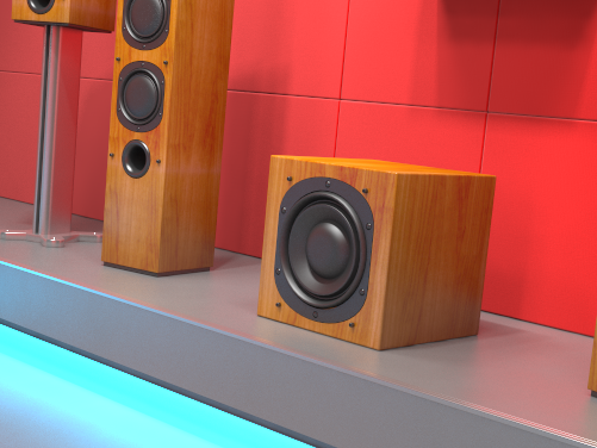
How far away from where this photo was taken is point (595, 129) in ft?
8.02

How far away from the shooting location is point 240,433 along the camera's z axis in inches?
91.0

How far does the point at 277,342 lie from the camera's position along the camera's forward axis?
2109mm

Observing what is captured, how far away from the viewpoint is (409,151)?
2.83 m

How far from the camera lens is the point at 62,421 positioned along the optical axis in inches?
90.1

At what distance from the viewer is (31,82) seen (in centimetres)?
410

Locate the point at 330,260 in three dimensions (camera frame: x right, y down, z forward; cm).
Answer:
(7, 8, 219)

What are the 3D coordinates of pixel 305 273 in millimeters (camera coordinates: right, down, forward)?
(16, 106, 2263)

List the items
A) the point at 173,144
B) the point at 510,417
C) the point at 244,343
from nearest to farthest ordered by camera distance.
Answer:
the point at 510,417 < the point at 244,343 < the point at 173,144

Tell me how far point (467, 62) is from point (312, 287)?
814 millimetres

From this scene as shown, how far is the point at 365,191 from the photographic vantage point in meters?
2.12

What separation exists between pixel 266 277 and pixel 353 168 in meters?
0.35

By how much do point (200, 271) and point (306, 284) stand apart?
0.70 meters

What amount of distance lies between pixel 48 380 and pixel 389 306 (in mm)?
953

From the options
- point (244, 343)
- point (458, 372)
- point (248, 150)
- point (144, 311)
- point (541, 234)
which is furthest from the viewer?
point (248, 150)

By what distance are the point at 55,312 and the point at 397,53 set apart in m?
1.12

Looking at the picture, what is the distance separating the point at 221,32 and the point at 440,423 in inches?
55.2

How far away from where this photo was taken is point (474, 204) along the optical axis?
89.7 inches

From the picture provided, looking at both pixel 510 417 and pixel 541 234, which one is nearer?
pixel 510 417

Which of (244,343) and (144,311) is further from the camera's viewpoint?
(144,311)

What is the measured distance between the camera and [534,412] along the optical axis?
1.76 meters

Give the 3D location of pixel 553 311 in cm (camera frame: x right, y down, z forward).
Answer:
(61, 21, 253)

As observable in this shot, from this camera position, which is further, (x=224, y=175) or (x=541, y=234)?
(x=224, y=175)
